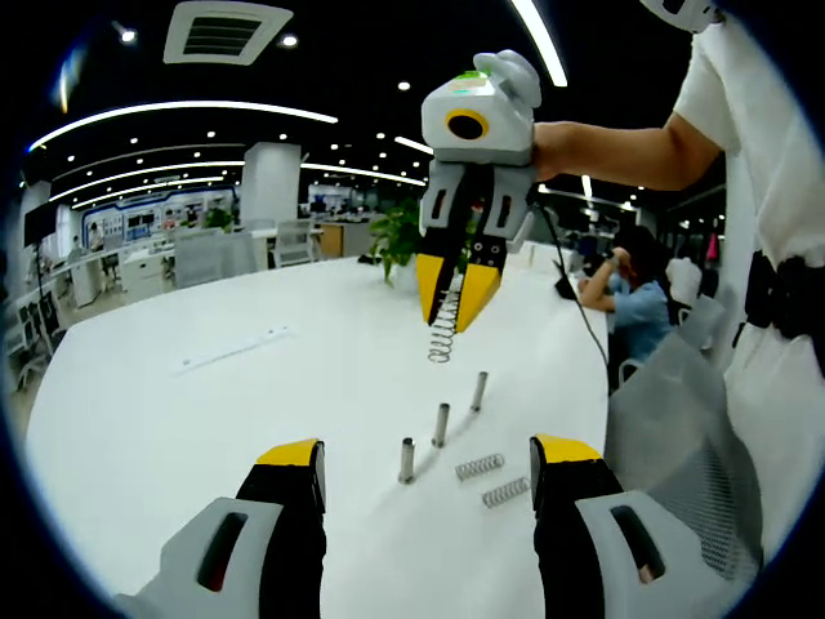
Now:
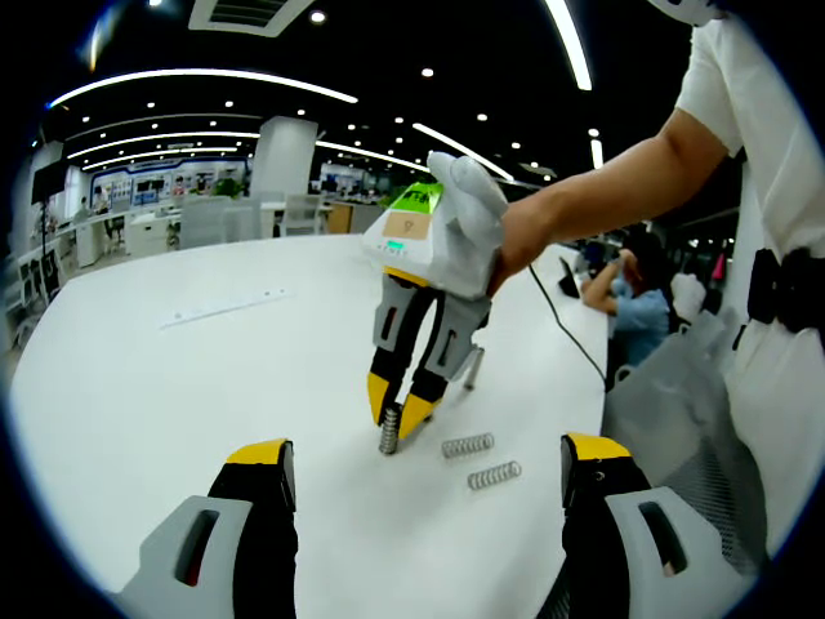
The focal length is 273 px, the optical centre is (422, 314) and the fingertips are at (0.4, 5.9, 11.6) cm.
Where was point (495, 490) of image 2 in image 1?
[508, 505]
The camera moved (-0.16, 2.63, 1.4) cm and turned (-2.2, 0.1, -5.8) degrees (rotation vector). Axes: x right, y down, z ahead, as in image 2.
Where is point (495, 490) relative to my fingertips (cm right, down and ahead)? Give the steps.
In image 1: (508, 505)
Lens distortion: too large to triangulate
Depth ≈ 20.5 cm
Right of the camera ≈ 6.7 cm
Down from the camera ≈ 16.1 cm
From the fingertips = (right, down, depth) − fingertips = (6.7, 16.1, 20.5) − (0.4, 5.9, 11.6) = (6.3, 10.2, 8.9) cm
Is that point where the fingertips would close? no
